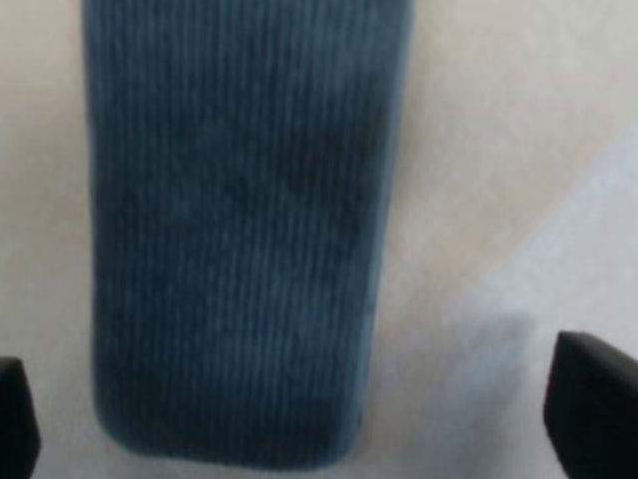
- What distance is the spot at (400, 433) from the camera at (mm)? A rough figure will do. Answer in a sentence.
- The photo places the spot at (400, 433) at a depth of 139 mm.
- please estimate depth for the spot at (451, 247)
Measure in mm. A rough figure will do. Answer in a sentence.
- From the lens, the spot at (451, 247) is about 126 mm away.
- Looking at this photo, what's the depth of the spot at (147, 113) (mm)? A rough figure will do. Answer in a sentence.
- The z-distance from the camera to the spot at (147, 113) is 107 mm.
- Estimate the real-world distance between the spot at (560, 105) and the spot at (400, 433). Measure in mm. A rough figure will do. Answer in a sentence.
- Between the spot at (560, 105) and the spot at (400, 433), the distance is 78 mm.
